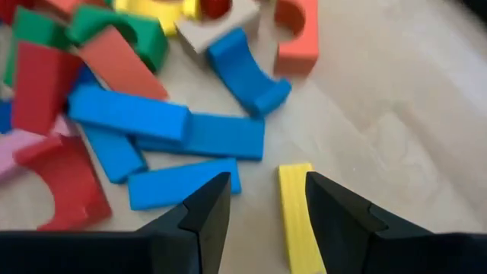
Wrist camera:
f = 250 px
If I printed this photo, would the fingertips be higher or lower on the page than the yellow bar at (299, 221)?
Higher.
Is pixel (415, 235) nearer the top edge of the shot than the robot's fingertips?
No.
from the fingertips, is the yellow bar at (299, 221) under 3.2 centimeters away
No.
